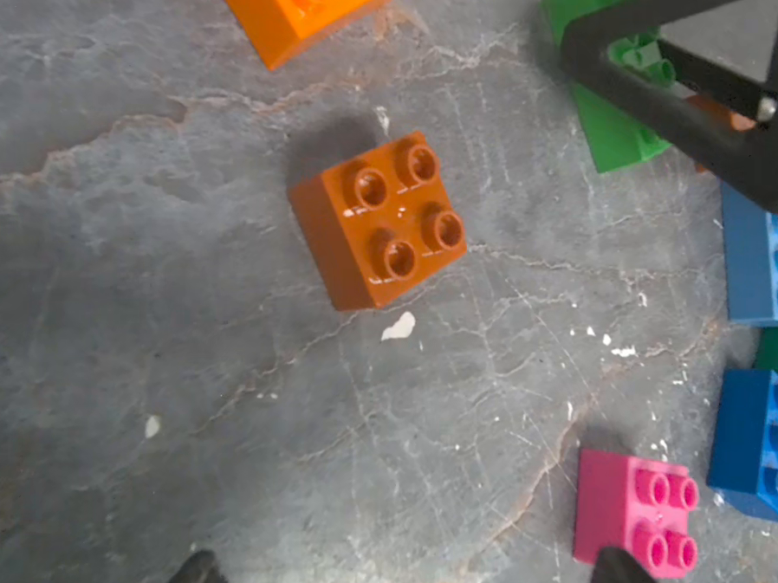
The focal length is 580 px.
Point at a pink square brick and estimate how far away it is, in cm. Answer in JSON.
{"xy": [631, 508], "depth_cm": 17.2}
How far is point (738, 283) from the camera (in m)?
0.255
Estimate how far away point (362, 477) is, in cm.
14.4
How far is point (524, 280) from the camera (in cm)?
18.6
